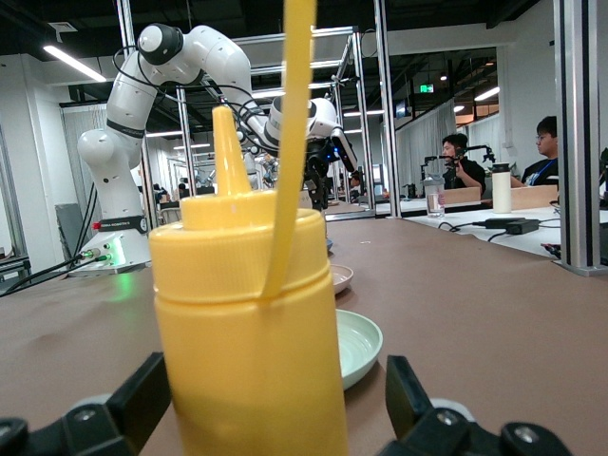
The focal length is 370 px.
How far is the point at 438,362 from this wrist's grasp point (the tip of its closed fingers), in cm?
23.1

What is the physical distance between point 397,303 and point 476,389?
22.9 cm

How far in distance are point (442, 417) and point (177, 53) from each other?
1.006m

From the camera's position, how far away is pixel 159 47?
0.868 metres

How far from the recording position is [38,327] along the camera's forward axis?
574mm

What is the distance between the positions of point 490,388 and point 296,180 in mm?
285

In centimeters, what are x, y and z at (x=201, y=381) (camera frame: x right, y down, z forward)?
(-3.2, 4.7, 11.2)

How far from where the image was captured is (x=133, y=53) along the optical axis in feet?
3.247

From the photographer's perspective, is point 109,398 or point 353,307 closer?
point 109,398

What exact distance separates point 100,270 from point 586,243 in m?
1.104

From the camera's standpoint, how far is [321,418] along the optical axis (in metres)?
0.120

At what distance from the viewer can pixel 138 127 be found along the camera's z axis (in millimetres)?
1070

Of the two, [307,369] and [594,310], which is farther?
[594,310]

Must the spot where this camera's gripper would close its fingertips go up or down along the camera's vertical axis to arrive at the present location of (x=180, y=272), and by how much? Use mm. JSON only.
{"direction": "up", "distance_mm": 47}

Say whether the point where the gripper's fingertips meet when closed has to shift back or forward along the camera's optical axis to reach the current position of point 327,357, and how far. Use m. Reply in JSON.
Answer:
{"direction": "back", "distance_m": 0.043}

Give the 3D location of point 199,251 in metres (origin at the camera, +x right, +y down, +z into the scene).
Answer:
(-0.031, 0.006, 0.106)

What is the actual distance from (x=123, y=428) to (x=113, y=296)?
2.294 feet

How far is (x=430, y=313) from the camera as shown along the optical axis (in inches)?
18.46

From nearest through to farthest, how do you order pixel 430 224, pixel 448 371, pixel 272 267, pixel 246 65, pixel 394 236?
pixel 272 267 < pixel 448 371 < pixel 246 65 < pixel 394 236 < pixel 430 224

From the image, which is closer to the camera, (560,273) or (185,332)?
(185,332)

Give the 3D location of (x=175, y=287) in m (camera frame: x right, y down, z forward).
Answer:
(-0.040, 0.017, 0.111)

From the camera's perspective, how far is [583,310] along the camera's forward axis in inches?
16.93

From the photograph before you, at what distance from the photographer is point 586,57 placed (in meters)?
0.542

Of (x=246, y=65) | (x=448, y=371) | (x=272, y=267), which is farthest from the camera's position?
(x=246, y=65)

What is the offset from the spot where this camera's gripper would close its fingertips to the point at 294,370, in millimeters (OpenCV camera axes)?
(7, -16, -52)

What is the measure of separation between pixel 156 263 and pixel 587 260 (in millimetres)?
682

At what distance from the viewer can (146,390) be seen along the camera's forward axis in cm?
12.7
